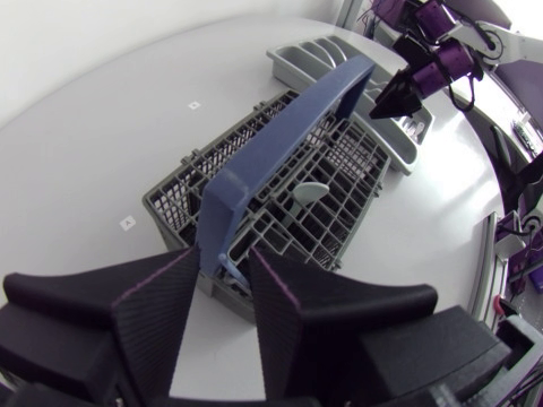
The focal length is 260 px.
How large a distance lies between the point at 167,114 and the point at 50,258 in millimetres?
290

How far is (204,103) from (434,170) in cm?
49.4

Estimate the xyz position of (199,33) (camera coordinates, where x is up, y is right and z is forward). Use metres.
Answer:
(0.443, -0.174, 0.542)

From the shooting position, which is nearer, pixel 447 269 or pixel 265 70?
pixel 447 269

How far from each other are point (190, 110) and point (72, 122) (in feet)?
0.714

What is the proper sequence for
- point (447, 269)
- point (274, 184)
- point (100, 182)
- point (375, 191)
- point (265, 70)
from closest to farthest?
point (274, 184), point (375, 191), point (100, 182), point (447, 269), point (265, 70)

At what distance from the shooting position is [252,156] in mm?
107

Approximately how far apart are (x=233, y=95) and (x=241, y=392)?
459mm

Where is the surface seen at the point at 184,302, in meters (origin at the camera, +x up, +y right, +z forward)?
(-0.039, -0.032, 0.091)

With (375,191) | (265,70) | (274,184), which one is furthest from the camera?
(265,70)

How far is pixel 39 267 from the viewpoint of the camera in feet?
0.714

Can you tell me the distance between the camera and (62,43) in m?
0.304

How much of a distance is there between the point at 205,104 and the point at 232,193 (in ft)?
1.191

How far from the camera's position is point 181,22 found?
1.707 feet

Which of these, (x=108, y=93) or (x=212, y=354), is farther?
(x=108, y=93)

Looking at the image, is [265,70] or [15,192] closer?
[15,192]

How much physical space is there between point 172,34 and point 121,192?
1.608ft

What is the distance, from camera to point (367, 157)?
0.256 m

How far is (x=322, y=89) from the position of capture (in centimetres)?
13.3

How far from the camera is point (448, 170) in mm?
496

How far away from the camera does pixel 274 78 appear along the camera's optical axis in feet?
1.605

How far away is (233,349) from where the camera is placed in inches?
9.71

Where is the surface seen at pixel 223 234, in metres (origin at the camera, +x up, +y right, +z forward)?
(-0.014, -0.022, 0.116)
